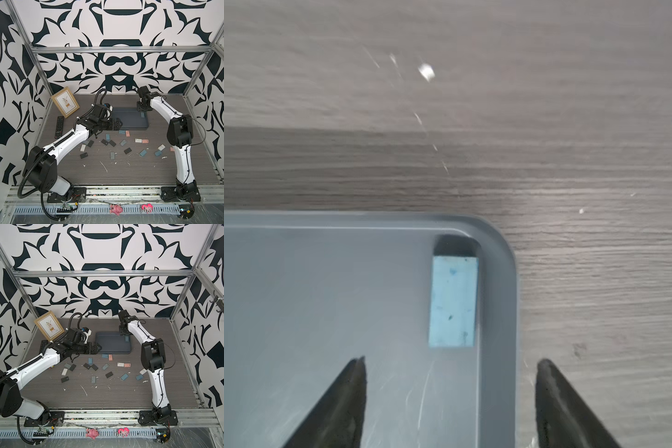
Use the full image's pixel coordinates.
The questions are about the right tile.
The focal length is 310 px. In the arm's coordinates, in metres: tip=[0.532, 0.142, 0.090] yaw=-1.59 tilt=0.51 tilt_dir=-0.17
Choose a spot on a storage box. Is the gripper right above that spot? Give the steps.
Storage box: at (497, 302)
Spot straight below the gripper: (450, 308)
Offset right in the image ≈ 0.027 m
Offset up in the image ≈ 0.000 m
Image right, in the arm's axes = (cos(yaw), sin(yaw)) = (cos(-1.59), sin(-1.59)) = (-0.019, -1.000)
Image up, in the arm's axes = (-sin(yaw), cos(yaw)) = (1.000, -0.019)
Move = offset right × image right + offset up × image up = 0.027 × (-0.019, -1.000) + 0.000 × (1.000, -0.019) = (-0.001, -0.027) m
New position = tip + move = (0.532, 0.142) + (-0.001, -0.027) = (0.531, 0.115) m
Length of the move = √((-0.001)² + (-0.027)²) = 0.027 m
Lined up (within 0.02 m)? 0.027 ≥ 0.02, so no
